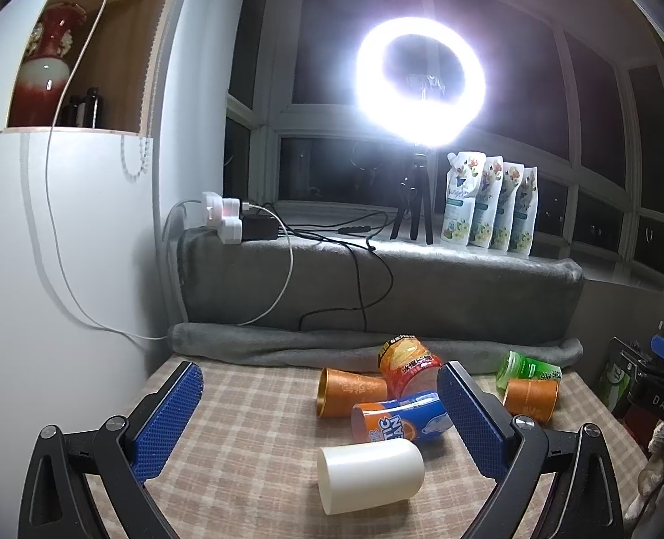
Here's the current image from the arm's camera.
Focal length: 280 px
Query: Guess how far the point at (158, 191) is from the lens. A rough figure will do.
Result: 0.42 m.
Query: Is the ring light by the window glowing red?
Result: No, it's glowing white.
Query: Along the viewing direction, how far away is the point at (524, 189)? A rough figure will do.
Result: 0.56 m.
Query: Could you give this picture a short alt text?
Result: A two-jawed gripper faces a group of cups and containers lying on a checked cloth, with a bright ring light by the window.
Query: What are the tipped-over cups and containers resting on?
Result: They are resting on a beige and brown checked cloth.
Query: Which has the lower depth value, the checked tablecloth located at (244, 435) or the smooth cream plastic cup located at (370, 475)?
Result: The smooth cream plastic cup.
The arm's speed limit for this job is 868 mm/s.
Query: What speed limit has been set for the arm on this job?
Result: The arm's speed limit is 868 mm/s.
